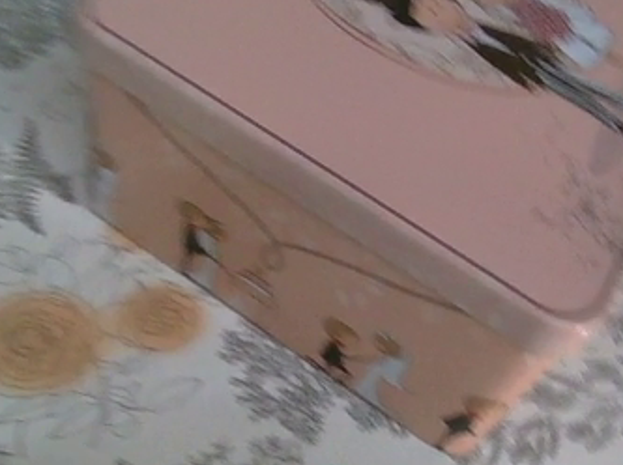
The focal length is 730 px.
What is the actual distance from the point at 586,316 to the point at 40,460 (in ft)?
0.53

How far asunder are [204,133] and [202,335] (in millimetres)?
77

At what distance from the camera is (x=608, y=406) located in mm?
273

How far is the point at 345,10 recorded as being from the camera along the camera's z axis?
250 millimetres

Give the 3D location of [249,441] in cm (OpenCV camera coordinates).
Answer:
(-2.0, 6.8, 23.2)

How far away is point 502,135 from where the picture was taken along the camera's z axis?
22.6cm

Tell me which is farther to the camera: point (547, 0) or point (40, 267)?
point (547, 0)

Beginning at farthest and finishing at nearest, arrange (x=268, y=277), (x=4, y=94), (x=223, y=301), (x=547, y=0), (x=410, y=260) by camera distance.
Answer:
(x=4, y=94) > (x=547, y=0) > (x=223, y=301) > (x=268, y=277) > (x=410, y=260)

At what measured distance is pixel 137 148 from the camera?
23.8cm

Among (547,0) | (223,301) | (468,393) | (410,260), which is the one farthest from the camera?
(547,0)

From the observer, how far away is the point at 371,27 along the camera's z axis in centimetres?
24.7

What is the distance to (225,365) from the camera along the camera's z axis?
0.25m

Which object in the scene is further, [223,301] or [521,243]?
[223,301]

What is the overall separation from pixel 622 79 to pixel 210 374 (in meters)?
0.18

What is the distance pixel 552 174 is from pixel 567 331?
0.186ft

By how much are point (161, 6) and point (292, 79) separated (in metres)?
0.05

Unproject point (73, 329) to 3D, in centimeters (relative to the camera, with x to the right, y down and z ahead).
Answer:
(-8.0, 3.3, 24.6)

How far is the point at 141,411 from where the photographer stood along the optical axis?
0.759 ft

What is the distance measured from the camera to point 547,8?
283 millimetres

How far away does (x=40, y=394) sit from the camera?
0.23 meters

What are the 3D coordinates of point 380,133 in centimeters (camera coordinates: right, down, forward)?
(2.0, -2.8, 21.3)

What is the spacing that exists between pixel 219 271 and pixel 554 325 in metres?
0.12

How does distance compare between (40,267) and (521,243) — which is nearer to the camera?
(521,243)
